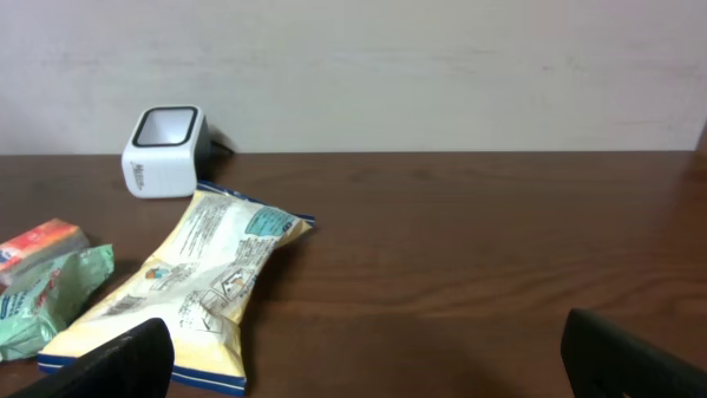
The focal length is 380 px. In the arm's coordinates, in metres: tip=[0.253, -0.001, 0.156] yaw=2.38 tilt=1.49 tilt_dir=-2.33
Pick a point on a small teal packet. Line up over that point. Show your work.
Small teal packet: at (34, 311)
Where the gripper would land: below the picture
Offset right in the picture ≈ -0.239 m
Offset up in the picture ≈ 0.136 m
Picture right, in the arm's axes = (cos(yaw), sin(yaw)) = (cos(2.38), sin(2.38)) = (-0.724, 0.690)
Picture up, in the arm's axes = (-sin(yaw), cos(yaw)) = (-0.690, -0.724)
Move = offset right × picture right + offset up × picture up = -0.239 × (-0.724, 0.690) + 0.136 × (-0.690, -0.724) = (0.079, -0.263) m
Goal = tip + move = (0.253, -0.001) + (0.079, -0.263) = (0.332, -0.264) m
Length of the move = √(0.079² + (-0.263)²) = 0.275 m
Lined up before the move (within 0.02 m)? 0.275 ≥ 0.02, so no
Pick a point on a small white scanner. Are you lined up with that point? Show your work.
Small white scanner: at (165, 155)
Where the gripper would land: below the picture
Offset right in the picture ≈ -0.240 m
Offset up in the picture ≈ 0.366 m
Picture right, in the arm's axes = (cos(yaw), sin(yaw)) = (cos(2.38), sin(2.38)) = (-0.724, 0.690)
Picture up, in the arm's axes = (-sin(yaw), cos(yaw)) = (-0.690, -0.724)
Move = offset right × picture right + offset up × picture up = -0.240 × (-0.724, 0.690) + 0.366 × (-0.690, -0.724) = (-0.079, -0.431) m
Goal = tip + move = (0.253, -0.001) + (-0.079, -0.431) = (0.174, -0.432) m
Length of the move = √((-0.079)² + (-0.431)²) = 0.438 m
Lined up (within 0.02 m)? 0.438 ≥ 0.02, so no
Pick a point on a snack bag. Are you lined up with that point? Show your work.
Snack bag: at (189, 288)
Where the gripper would land: below the picture
Offset right in the picture ≈ -0.131 m
Offset up in the picture ≈ 0.155 m
Picture right, in the arm's axes = (cos(yaw), sin(yaw)) = (cos(2.38), sin(2.38)) = (-0.724, 0.690)
Picture up, in the arm's axes = (-sin(yaw), cos(yaw)) = (-0.690, -0.724)
Move = offset right × picture right + offset up × picture up = -0.131 × (-0.724, 0.690) + 0.155 × (-0.690, -0.724) = (-0.012, -0.203) m
Goal = tip + move = (0.253, -0.001) + (-0.012, -0.203) = (0.241, -0.204) m
Length of the move = √((-0.012)² + (-0.203)²) = 0.203 m
Lined up (within 0.02 m)? 0.203 ≥ 0.02, so no
